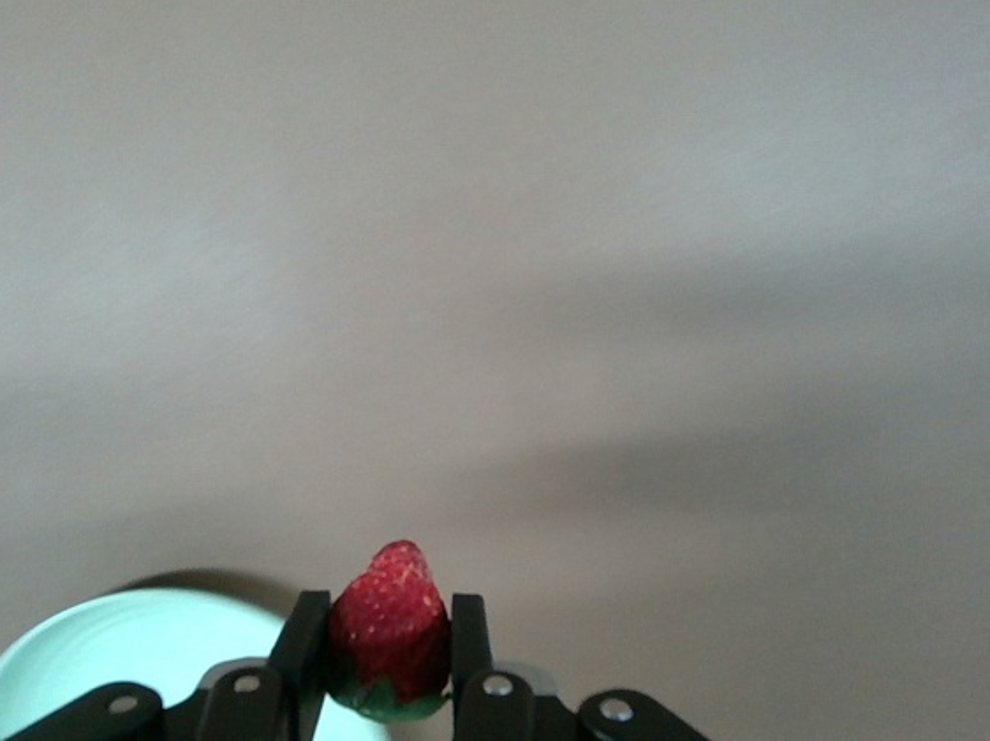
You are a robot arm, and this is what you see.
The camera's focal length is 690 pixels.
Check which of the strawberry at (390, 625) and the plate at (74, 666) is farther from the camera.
plate
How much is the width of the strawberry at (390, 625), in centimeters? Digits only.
2.7
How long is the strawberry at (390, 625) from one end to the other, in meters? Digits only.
0.037
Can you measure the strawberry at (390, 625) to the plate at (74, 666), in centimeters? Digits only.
25.5
